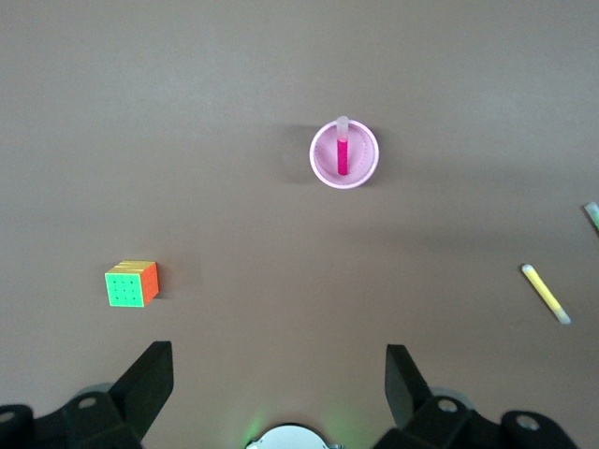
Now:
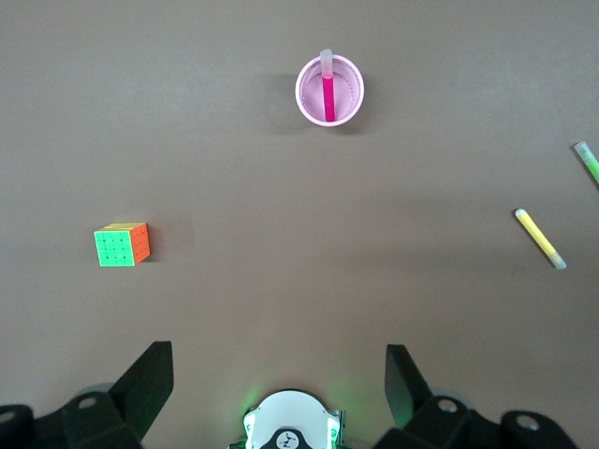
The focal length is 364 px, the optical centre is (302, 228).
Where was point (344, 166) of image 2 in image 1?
[354, 217]
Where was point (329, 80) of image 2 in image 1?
[344, 144]
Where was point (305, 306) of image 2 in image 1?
[309, 347]
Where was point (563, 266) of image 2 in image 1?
[568, 321]
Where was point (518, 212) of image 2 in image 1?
[524, 268]
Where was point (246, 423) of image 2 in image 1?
out of view
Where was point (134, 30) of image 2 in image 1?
[149, 76]
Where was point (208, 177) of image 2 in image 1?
[218, 221]
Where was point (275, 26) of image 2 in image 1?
[291, 78]
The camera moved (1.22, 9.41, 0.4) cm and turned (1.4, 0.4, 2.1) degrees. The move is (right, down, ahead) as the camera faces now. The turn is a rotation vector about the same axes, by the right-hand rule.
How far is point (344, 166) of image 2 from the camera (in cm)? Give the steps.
Match in image 1: (354, 217)
Lens distortion: small
Corrected for the turn = (354, 217) rotated by (-1.4, -0.4, -2.1) degrees = (351, 224)
Disparity in y = 224 - 166 = 58 px
Pixels from centre = 224 - 228 = -4 px
Depth = (focal length * move down - pixels from centre * move ahead) / disparity = (364 * 9.41 - (-4) * 0.4) / 58 = (3425.24 - (-1.6)) / 58 = 3426.84 / 58 = 59.1 cm
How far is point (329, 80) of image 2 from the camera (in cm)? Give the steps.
Match in image 1: (344, 144)
Lens distortion: small
Corrected for the turn = (344, 144) rotated by (-1.4, -0.4, -2.1) degrees = (338, 152)
Disparity in y = 152 - 80 = 72 px
Pixels from centre = 152 - 228 = -76 px
Depth = (focal length * move down - pixels from centre * move ahead) / disparity = (364 * 9.41 - (-76) * 0.4) / 72 = (3425.24 - (-30.4)) / 72 = 3455.64 / 72 = 48.0 cm
